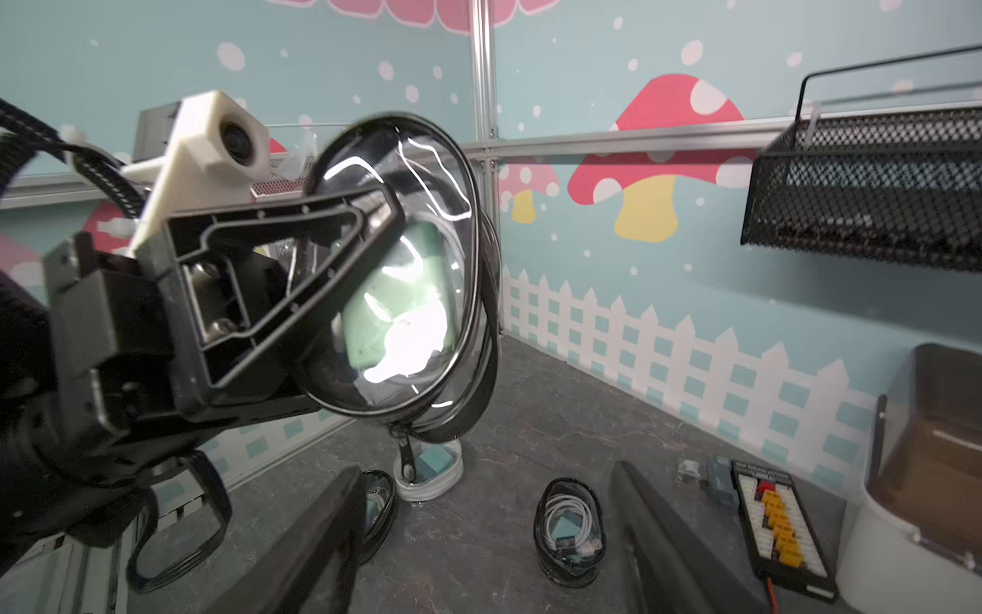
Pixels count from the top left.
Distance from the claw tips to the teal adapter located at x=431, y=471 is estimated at 43.3 centimeters.
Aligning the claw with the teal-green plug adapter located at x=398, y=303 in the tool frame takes 3.1 centimeters to the left and 3.1 centimeters up.
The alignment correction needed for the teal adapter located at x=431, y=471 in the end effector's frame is 7.5 centimeters to the left and 33.2 centimeters down.
